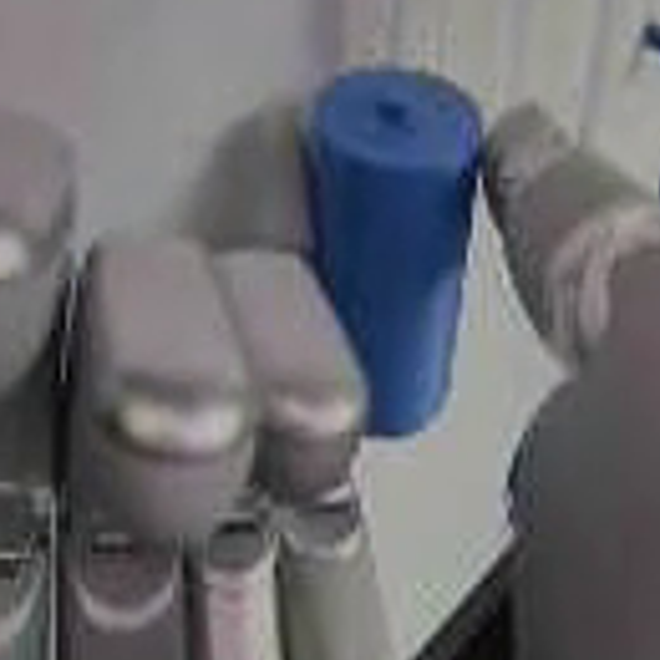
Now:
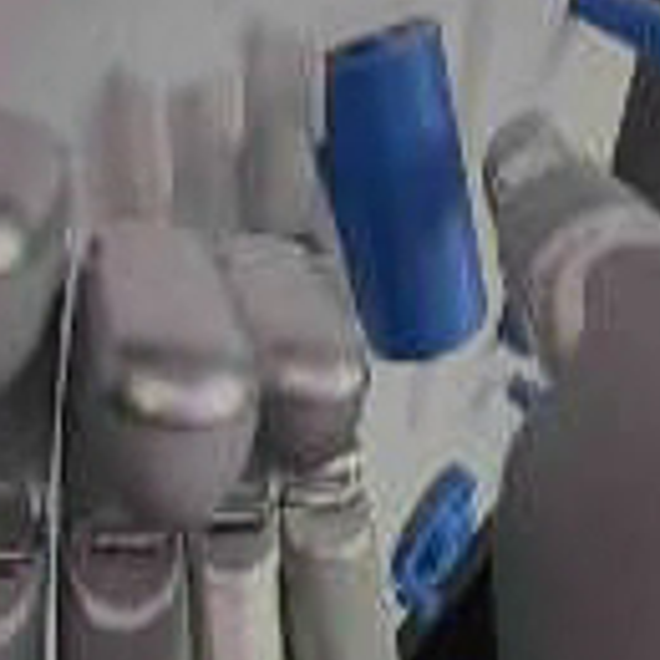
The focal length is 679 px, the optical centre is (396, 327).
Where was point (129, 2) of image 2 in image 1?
out of view
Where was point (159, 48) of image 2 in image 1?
out of view
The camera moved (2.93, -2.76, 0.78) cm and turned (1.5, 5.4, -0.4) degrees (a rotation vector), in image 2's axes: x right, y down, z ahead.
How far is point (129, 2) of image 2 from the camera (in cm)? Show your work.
Same point in image 1: out of view, so can't triangulate
Depth by eye ≈ 11.4 cm
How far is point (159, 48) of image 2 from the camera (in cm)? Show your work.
Same point in image 1: out of view, so can't triangulate
Depth by eye ≈ 12.3 cm
